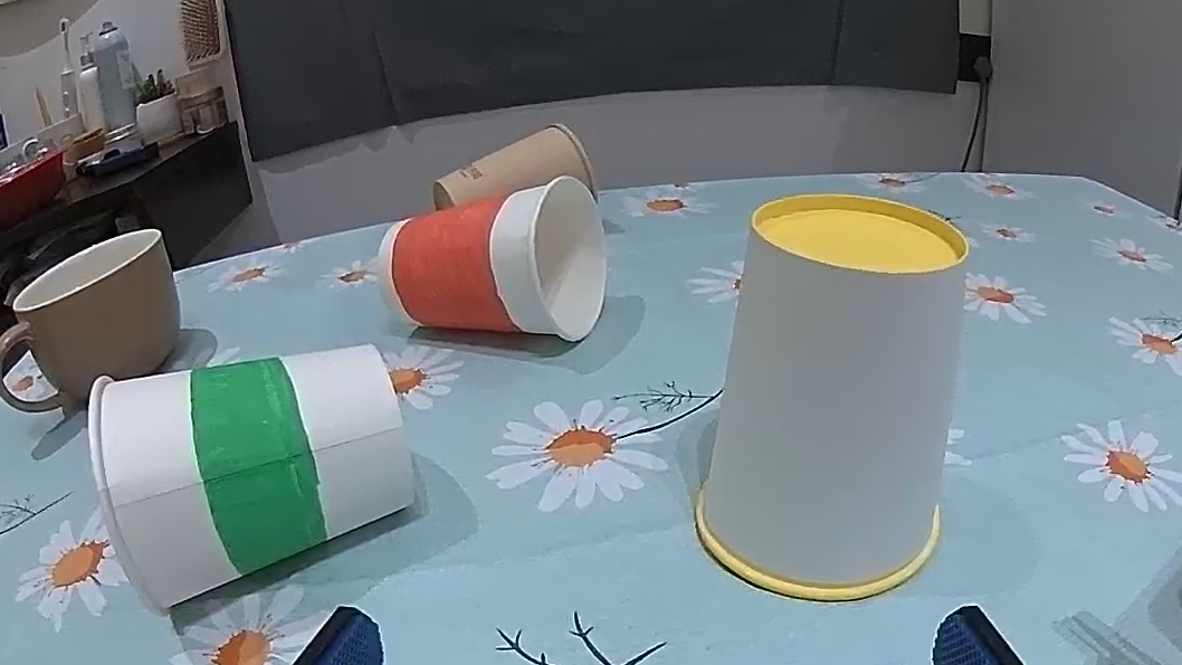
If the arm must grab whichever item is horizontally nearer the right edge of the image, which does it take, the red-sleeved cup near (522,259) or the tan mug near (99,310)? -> the red-sleeved cup
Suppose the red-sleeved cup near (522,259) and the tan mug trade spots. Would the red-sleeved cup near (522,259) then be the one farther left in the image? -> yes
